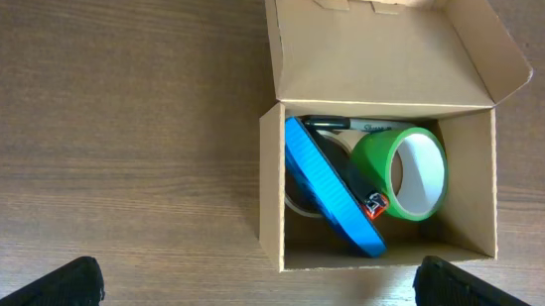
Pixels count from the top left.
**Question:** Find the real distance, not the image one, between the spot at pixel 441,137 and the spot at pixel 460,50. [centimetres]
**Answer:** 8.6

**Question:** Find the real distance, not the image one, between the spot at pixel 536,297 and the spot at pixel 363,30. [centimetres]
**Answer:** 39.3

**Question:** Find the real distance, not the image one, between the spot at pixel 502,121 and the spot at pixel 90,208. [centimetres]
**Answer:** 48.3

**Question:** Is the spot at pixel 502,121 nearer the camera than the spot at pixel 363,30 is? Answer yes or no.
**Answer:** No.

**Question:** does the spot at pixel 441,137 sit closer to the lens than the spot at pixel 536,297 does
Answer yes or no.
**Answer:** Yes.

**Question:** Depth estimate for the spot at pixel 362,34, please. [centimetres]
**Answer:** 30.8

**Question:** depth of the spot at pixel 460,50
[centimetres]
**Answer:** 31.5

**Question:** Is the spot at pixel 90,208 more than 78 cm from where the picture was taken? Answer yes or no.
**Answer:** No.

